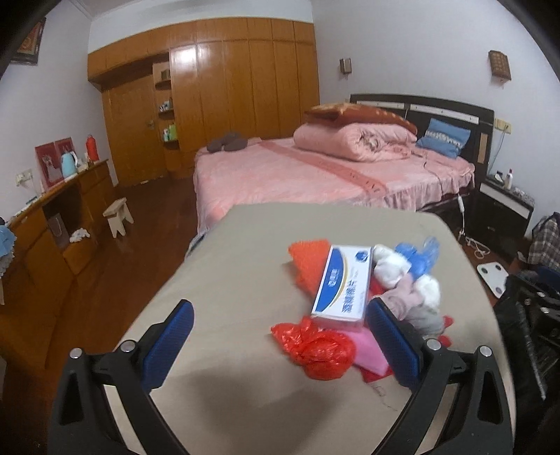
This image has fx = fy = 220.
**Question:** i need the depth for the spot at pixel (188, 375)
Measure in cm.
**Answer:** That's 19.2 cm.

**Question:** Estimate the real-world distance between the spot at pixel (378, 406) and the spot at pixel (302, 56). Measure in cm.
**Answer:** Roughly 386.6 cm in a straight line.

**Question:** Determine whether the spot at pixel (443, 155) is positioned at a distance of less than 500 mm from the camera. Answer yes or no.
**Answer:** no

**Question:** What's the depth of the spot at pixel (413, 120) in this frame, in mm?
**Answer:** Looks like 1605 mm.

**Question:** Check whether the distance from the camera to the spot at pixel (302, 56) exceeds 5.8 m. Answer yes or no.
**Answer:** no

